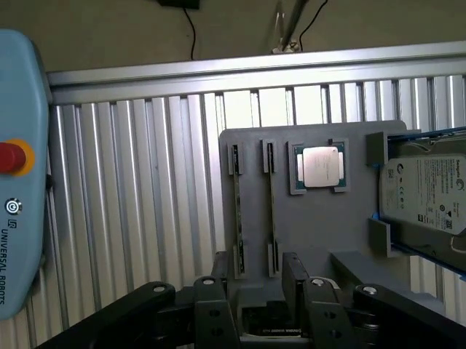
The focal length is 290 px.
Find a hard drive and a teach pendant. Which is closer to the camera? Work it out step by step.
Hard drive: at (427, 193), depth ≈ 23.7 cm
Teach pendant: at (14, 182), depth ≈ 28.4 cm
Comparison: 23.7 < 28.4
Answer: hard drive
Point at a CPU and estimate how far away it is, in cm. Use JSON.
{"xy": [318, 166], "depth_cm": 30.5}
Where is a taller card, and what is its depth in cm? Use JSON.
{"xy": [237, 211], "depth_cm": 31.2}
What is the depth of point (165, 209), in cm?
33.0
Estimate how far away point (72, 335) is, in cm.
7.4
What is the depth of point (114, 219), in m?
0.330
